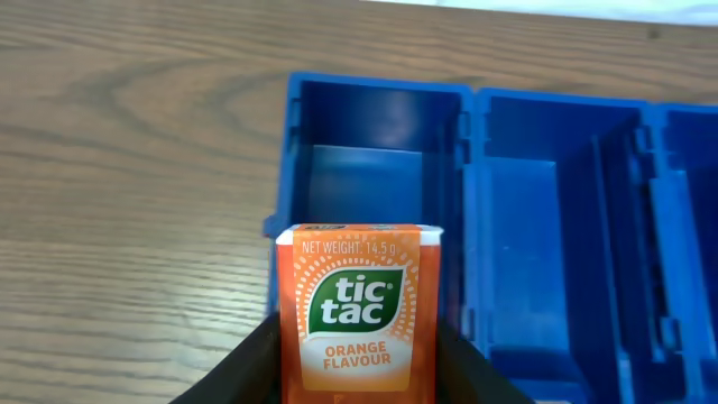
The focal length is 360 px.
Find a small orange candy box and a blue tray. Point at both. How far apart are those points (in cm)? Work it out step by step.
Small orange candy box: pixel (357, 268), depth: about 8.0 cm
Blue tray: pixel (379, 150), depth: about 27.0 cm
Difference in the image plane: about 5.7 cm
Depth difference = 27.0 - 8.0 = 19.0 cm
Distance = sqrt(difference in the image plane^2 + depth difference^2) = sqrt(5.7^2 + 19.0^2) = 19.8 cm
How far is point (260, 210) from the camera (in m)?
0.256
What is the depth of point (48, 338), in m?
0.231
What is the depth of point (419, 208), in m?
0.261
